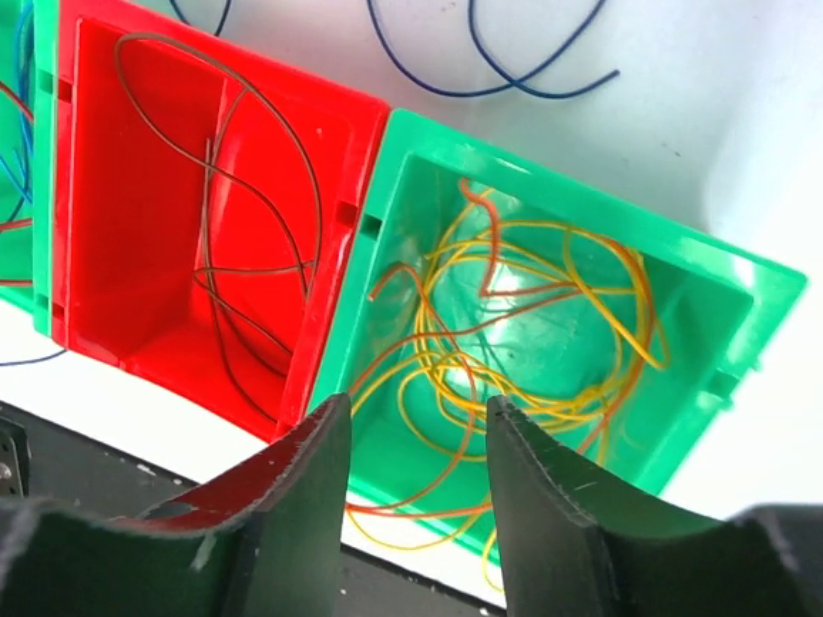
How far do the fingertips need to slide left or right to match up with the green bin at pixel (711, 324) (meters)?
0.088 meters right
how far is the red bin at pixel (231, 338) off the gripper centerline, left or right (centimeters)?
10.1 centimeters left
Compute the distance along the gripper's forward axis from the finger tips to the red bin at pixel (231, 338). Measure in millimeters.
109 millimeters
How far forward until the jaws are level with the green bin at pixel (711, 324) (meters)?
0.028 meters
